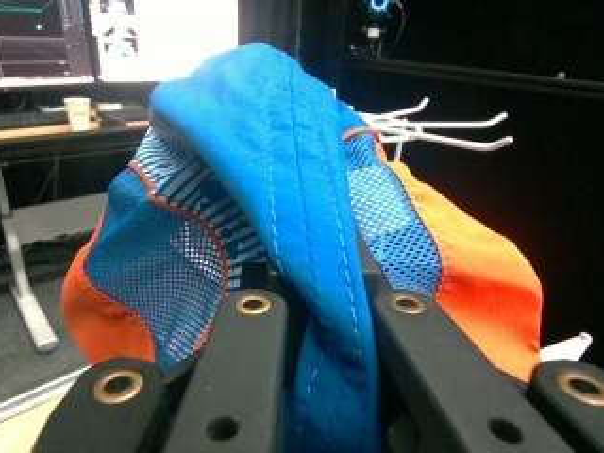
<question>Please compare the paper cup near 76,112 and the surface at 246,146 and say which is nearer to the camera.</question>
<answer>the surface at 246,146</answer>
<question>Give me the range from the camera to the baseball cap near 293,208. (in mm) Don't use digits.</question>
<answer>eighty-seven millimetres</answer>
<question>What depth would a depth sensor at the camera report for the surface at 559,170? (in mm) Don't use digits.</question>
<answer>one thousand one hundred fifty-seven millimetres</answer>
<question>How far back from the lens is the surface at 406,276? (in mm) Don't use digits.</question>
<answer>one hundred seventeen millimetres</answer>
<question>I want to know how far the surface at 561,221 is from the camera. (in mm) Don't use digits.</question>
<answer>one thousand one hundred eighty-one millimetres</answer>
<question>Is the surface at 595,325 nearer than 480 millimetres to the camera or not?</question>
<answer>no</answer>
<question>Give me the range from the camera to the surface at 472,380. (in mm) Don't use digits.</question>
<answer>fifty-nine millimetres</answer>
